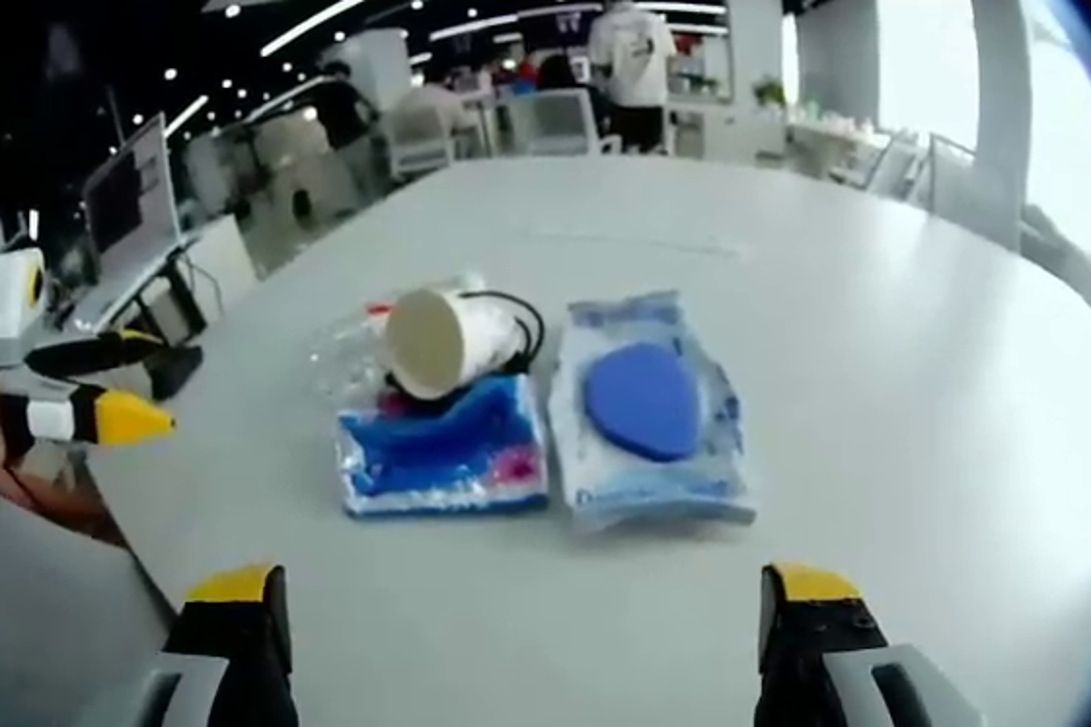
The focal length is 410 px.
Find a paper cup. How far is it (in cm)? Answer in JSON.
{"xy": [445, 340], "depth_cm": 25.0}
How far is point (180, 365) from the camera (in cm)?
40.4
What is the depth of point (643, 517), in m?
0.215
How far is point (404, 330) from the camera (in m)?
0.266
